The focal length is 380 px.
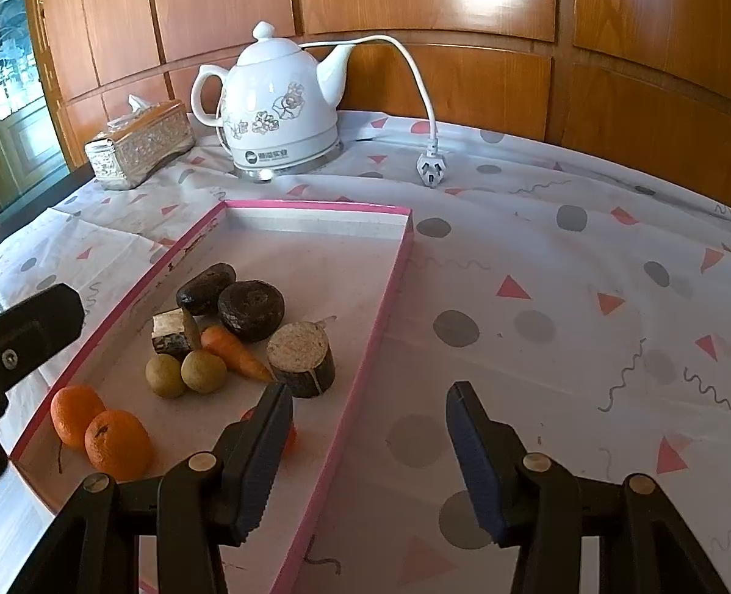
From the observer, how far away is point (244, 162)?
436mm

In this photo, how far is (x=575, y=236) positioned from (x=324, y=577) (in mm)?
328

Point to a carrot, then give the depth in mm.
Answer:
[237,351], 213 mm

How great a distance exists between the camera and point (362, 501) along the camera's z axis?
0.160 m

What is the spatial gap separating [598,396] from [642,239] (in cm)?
18.8

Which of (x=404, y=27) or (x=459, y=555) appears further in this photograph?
(x=404, y=27)

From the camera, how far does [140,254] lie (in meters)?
0.340

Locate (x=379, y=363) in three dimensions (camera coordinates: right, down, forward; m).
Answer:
(0.008, 0.039, 0.220)

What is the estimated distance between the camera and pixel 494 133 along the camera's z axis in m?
0.419

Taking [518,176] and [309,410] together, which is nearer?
[309,410]

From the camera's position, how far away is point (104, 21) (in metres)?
0.584

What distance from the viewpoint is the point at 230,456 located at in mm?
80

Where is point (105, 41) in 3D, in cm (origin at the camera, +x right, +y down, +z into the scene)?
(-67.9, -65.8, 62.8)

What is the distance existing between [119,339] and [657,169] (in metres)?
0.605

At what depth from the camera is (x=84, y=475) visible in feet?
0.529

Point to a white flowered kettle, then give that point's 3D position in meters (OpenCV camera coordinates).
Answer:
(282, 107), at (-0.094, -0.214, 0.382)

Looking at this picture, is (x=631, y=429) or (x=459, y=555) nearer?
(x=459, y=555)

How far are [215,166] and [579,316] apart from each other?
1.608 ft

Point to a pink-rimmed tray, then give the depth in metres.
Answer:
(316, 206), 0.318 metres

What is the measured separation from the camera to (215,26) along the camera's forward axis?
1.681 feet
